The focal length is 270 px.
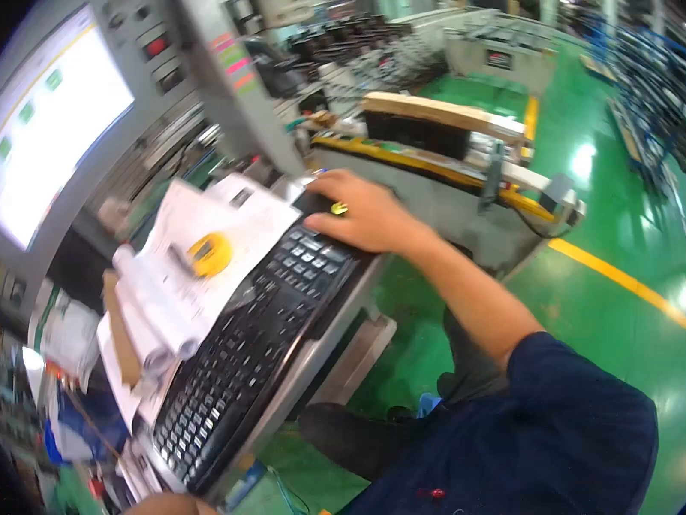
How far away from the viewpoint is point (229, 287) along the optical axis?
0.36 m

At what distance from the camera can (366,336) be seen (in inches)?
47.66

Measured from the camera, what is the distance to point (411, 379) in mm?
1216

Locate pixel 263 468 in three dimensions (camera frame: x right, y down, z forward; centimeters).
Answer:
(-49.2, 121.5, 112.2)

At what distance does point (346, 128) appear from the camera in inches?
44.96

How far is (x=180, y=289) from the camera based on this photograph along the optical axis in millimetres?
361

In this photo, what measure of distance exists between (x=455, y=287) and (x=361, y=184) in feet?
0.61

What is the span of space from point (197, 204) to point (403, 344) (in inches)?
46.01

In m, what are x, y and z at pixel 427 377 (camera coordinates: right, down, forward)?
(0.436, 0.636, 1.244)

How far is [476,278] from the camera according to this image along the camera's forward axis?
0.31 metres

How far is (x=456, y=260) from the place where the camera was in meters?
0.31

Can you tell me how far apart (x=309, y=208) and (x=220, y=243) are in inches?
5.82

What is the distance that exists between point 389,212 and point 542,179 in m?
0.82

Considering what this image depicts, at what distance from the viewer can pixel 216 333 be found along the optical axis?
32.5 cm

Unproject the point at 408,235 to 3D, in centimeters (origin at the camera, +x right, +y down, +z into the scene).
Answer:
(8.2, -2.8, 32.1)

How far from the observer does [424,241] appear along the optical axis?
1.041 feet
